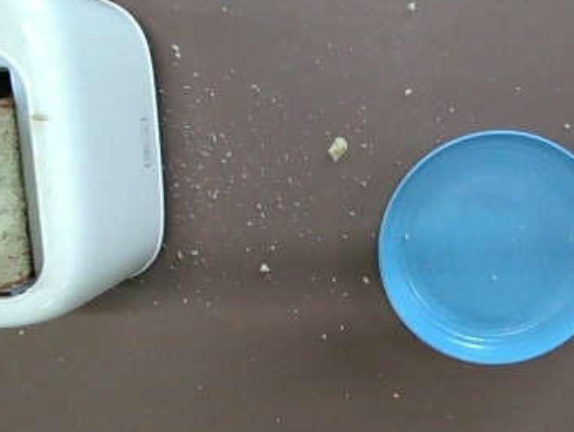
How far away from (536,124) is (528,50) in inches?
2.44

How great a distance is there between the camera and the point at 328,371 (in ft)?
1.883

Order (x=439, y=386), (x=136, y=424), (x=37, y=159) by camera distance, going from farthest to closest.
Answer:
(x=136, y=424), (x=439, y=386), (x=37, y=159)

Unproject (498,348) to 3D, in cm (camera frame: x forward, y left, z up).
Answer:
(53.2, -18.1, -11.4)

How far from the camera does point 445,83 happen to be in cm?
52.1

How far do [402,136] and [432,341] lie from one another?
0.575 ft

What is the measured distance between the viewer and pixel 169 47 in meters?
0.550

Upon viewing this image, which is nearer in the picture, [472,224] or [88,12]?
[88,12]

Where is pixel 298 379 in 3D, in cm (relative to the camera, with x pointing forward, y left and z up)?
(57.9, -1.2, -14.6)

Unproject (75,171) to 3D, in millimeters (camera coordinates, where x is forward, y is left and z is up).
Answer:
(418, 128, 28)

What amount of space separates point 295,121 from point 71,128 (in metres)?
0.191

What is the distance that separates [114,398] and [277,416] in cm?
14.7

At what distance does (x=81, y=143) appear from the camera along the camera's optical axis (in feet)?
1.381

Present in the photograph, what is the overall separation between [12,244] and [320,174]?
24.2 cm

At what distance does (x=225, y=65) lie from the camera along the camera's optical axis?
0.545m

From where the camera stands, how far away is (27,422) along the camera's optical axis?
0.622 meters

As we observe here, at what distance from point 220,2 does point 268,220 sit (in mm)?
185

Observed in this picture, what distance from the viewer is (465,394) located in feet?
1.832

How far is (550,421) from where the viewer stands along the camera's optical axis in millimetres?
550

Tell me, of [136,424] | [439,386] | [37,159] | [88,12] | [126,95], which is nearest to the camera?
[37,159]

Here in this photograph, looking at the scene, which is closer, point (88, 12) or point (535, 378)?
point (88, 12)

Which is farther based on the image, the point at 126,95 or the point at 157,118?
the point at 157,118

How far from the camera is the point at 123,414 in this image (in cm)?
60.8
